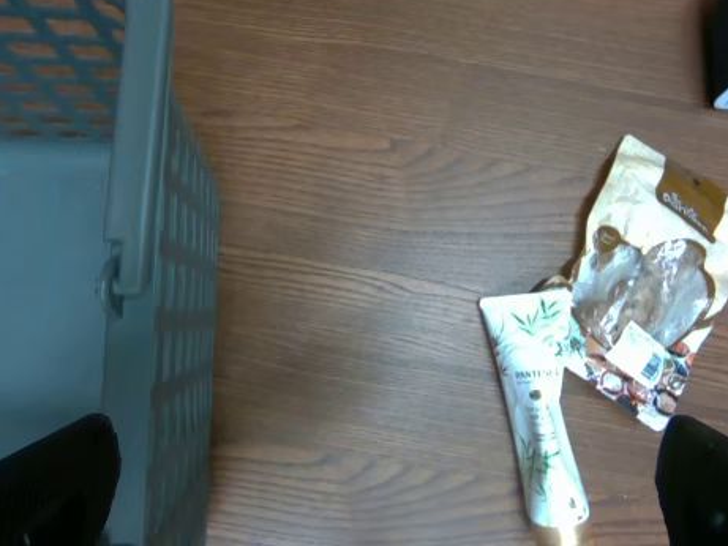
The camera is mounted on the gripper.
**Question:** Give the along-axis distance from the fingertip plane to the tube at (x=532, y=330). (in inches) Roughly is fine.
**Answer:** 12 inches.

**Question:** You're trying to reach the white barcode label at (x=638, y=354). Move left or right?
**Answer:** Right.

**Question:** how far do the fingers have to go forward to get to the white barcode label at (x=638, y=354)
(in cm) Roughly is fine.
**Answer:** 29 centimetres.

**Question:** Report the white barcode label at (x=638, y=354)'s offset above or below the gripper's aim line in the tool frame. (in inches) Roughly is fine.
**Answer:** 7 inches down.

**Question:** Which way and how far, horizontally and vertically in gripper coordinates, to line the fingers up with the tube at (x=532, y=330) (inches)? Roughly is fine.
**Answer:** 5 inches right / 7 inches down.

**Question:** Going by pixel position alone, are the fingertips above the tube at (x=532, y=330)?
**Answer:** No.

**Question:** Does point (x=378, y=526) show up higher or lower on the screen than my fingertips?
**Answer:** Lower.

